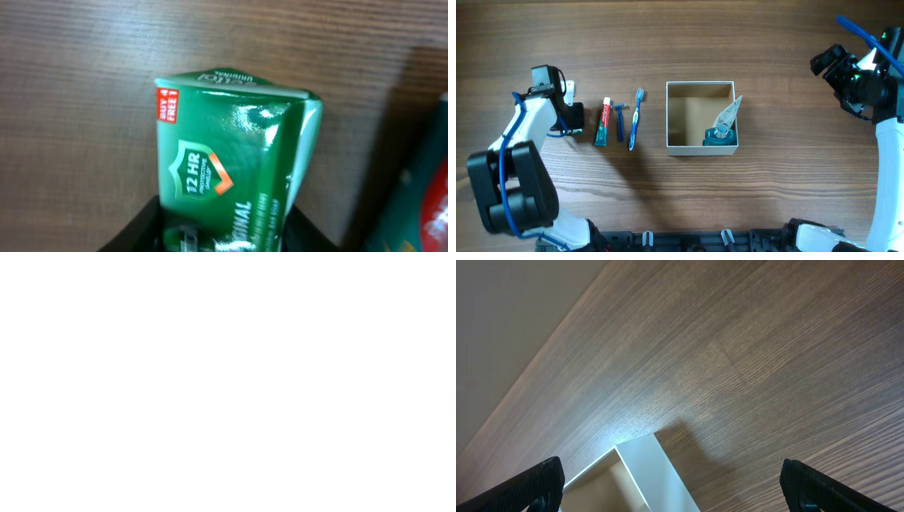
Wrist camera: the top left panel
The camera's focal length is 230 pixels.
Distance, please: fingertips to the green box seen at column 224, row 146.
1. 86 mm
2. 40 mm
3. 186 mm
2

